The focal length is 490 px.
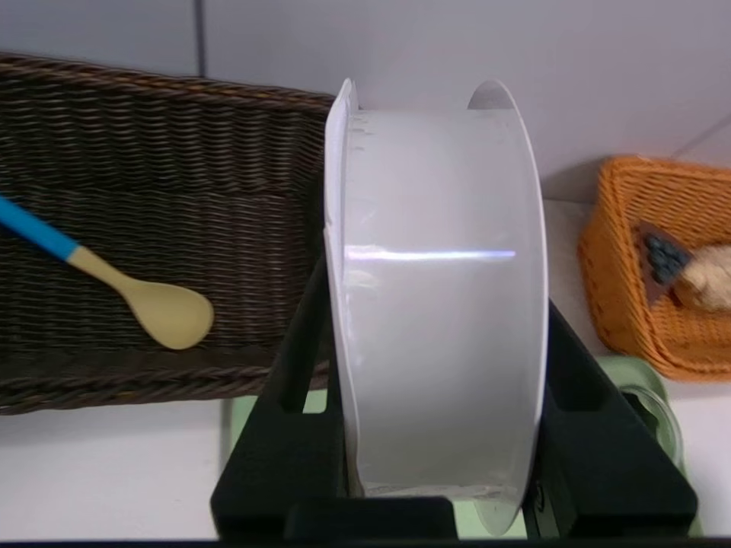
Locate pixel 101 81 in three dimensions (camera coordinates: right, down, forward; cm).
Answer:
(-16.5, -12.1, 30.7)

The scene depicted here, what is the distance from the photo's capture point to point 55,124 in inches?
13.01

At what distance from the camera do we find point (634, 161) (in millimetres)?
423

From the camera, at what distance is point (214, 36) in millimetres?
297

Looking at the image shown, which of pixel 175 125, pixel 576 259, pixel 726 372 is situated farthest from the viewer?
pixel 576 259

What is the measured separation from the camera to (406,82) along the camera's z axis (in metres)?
0.339

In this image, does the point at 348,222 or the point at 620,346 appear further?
the point at 620,346

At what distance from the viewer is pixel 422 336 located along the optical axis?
79 mm

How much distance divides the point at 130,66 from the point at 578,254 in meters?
0.414

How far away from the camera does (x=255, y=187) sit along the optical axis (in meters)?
0.410

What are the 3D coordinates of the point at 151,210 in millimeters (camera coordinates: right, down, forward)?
(-168, -50, 386)

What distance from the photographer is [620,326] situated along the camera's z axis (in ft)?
1.321

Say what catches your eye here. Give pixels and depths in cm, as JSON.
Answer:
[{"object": "spoon", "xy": [92, 266], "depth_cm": 35.0}, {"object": "white tape roll", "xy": [435, 296], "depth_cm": 7.9}]

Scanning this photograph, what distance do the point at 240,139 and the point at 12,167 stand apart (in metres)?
0.166

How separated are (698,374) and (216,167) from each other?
401mm

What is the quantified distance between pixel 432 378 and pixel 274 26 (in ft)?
0.905

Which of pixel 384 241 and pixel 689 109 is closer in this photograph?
pixel 384 241

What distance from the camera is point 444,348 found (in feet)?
0.261
